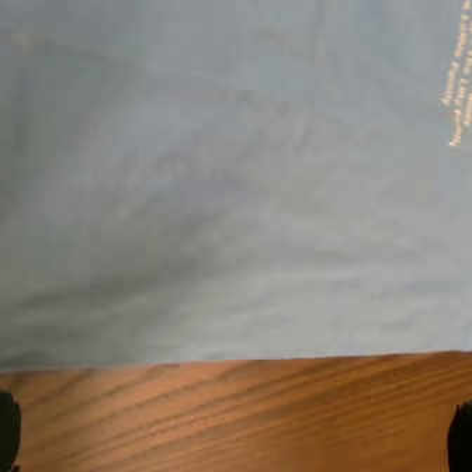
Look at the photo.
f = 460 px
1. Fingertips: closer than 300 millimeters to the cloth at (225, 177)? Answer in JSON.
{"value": true}
